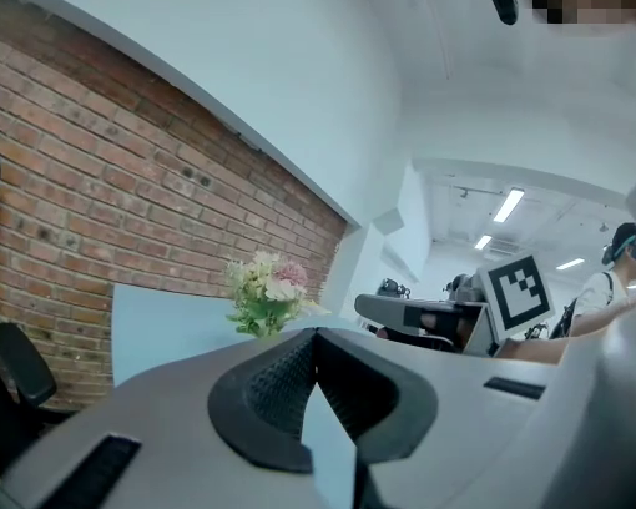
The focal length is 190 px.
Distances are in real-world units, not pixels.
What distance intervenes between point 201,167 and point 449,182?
3.617 metres

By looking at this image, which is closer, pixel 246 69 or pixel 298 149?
pixel 246 69

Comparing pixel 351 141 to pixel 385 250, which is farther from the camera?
pixel 385 250

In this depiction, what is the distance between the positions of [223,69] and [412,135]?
5.239 ft

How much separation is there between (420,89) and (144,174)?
2.437 meters

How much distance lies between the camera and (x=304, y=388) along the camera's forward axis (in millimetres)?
98

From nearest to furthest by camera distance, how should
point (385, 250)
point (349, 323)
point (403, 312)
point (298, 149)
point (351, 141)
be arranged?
1. point (403, 312)
2. point (298, 149)
3. point (351, 141)
4. point (349, 323)
5. point (385, 250)

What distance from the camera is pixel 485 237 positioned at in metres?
3.793

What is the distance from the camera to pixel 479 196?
9.002 ft

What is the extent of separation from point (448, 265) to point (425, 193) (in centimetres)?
301.8

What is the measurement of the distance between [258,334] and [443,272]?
6.233 m

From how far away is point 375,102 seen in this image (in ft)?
3.728

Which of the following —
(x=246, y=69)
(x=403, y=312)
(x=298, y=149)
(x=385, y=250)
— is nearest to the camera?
(x=403, y=312)

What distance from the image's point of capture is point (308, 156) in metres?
0.800

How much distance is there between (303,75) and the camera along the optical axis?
62.4 cm

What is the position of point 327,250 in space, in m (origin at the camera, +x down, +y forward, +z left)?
(-0.031, 1.374, -0.069)

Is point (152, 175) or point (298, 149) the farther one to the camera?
point (298, 149)

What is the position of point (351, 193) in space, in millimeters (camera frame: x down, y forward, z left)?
(-389, 1166, -215)

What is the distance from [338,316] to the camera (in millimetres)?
1258

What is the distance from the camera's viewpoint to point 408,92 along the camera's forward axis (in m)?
1.490

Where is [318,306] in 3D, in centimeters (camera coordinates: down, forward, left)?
(36.2, 130.1, -0.5)

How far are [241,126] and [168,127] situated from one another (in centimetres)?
25.5

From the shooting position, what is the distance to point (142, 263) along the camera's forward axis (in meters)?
0.511
